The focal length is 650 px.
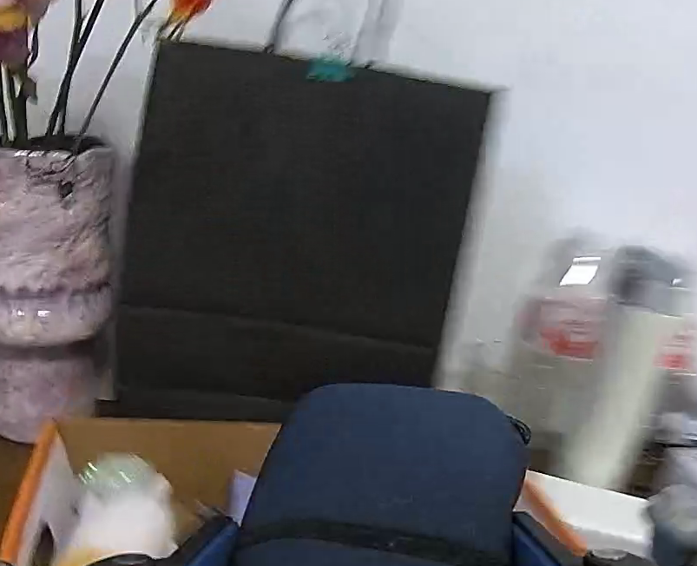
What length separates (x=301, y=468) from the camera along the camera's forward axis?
144 mm

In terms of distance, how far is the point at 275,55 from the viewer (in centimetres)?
45.0

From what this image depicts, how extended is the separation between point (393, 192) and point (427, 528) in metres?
0.364

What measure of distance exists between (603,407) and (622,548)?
121mm

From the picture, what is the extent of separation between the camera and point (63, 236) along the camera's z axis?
1.458 ft

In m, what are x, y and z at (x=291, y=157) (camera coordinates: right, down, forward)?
(-0.041, -0.091, 0.463)

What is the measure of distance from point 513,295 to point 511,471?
1.642ft

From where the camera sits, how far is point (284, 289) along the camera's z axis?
485 mm

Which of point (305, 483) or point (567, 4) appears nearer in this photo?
point (305, 483)

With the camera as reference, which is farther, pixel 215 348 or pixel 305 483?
pixel 215 348

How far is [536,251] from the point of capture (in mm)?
618

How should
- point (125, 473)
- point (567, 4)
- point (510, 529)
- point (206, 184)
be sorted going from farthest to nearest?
point (567, 4) > point (206, 184) > point (125, 473) > point (510, 529)

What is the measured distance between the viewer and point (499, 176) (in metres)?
0.592

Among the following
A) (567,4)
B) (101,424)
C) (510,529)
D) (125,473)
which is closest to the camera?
(510,529)

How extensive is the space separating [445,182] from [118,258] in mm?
262

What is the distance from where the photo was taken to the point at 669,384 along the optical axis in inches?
25.19

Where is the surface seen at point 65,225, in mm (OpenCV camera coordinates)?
(-206, -47, 444)

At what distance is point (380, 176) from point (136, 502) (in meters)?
0.277

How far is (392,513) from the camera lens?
0.428ft

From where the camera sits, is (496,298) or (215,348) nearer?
(215,348)

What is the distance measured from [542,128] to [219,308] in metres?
0.337

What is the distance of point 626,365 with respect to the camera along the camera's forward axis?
500 mm

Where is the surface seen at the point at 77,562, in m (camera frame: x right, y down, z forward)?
(-0.145, 0.142, 0.298)
